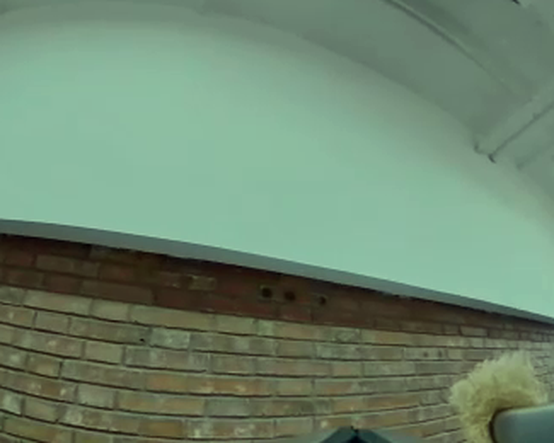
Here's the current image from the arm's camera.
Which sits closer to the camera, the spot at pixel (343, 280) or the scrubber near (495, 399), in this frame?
the scrubber near (495, 399)

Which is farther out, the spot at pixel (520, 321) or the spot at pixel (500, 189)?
the spot at pixel (500, 189)

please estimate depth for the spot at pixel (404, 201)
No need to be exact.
107 centimeters

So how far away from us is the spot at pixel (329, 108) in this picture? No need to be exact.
133 centimeters

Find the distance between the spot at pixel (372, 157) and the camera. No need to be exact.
119 centimeters

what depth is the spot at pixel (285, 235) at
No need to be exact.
81 centimeters

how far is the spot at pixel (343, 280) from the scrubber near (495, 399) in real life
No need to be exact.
76 centimeters

